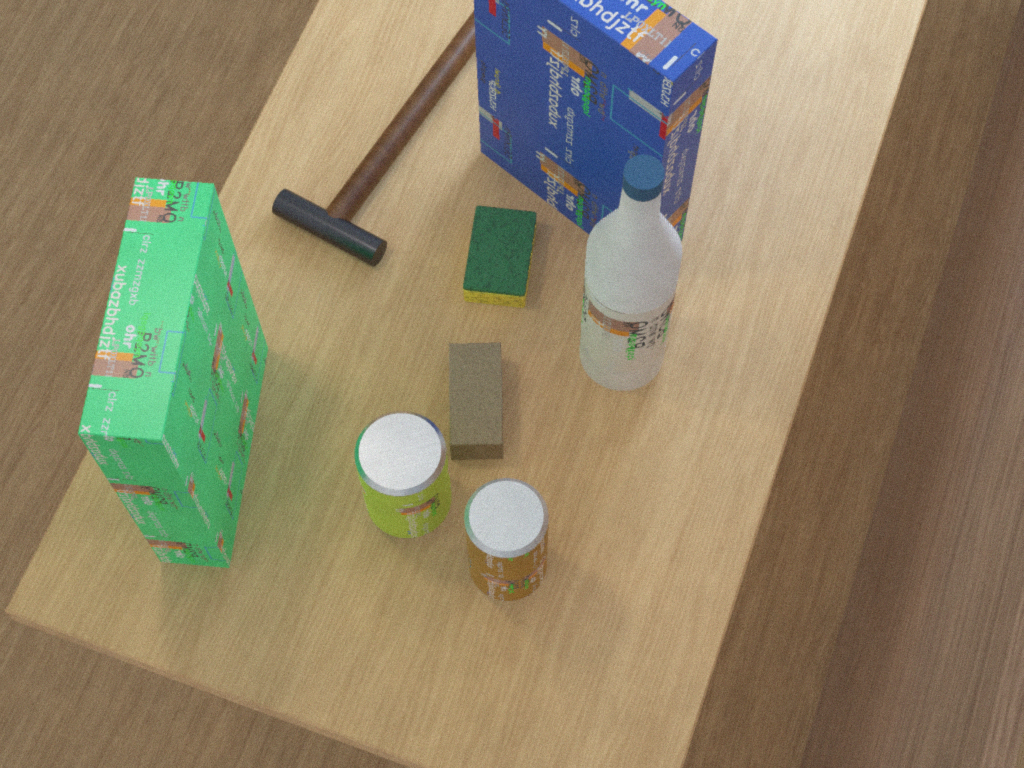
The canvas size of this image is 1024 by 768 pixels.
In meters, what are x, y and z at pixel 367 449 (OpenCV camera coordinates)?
(-0.116, 0.052, 1.289)

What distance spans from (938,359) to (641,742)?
0.94m

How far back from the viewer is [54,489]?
7.552 feet

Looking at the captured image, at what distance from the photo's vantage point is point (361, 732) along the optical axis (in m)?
1.30

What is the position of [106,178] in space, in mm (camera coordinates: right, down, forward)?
(-635, -322, 2520)

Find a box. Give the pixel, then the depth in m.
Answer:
(177, 374), 1.137 m

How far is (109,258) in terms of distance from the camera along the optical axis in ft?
8.07

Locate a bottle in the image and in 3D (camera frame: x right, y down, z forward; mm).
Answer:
[630, 283], at (92, -78, 1255)

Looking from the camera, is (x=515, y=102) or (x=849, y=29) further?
(x=849, y=29)

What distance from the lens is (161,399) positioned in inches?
44.16

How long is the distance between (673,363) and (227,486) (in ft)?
1.34

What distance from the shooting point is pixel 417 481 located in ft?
4.19

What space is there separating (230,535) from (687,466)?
0.40 meters

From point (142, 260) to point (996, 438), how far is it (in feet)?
2.35

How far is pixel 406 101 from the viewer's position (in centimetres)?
153.6

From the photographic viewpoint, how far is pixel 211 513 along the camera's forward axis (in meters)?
1.28

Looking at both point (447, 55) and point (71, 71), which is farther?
point (71, 71)

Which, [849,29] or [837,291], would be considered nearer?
[849,29]

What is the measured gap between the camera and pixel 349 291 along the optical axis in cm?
147.4
